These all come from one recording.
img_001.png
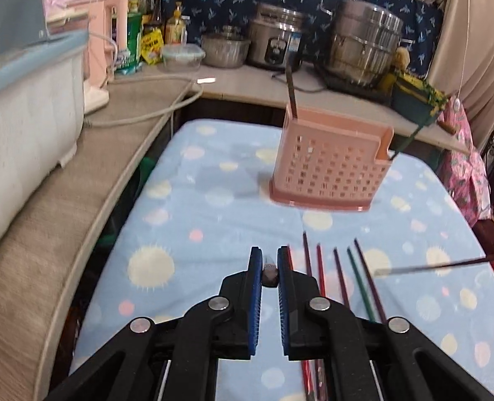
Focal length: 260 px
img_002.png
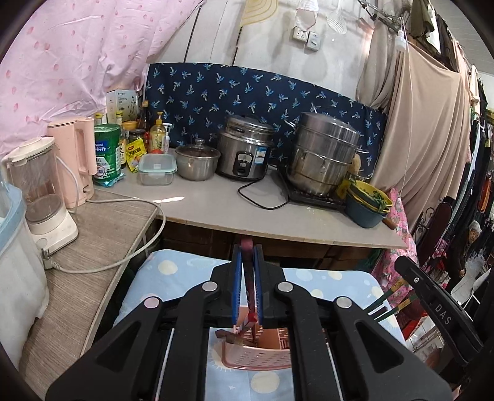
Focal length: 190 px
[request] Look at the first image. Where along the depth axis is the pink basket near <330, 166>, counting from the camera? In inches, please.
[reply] Roughly 14.2 in from the viewpoint.
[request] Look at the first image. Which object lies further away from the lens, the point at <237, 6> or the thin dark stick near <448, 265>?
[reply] Probably the point at <237, 6>.
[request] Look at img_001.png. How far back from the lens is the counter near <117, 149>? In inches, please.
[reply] It's about 14.3 in away.
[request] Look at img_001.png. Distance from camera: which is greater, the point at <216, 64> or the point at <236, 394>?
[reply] That's the point at <216, 64>.
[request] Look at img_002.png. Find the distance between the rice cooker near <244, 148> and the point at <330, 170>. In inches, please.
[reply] Looks like 13.9 in.
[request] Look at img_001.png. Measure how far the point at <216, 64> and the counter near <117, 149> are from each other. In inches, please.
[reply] It comes to 24.5 in.
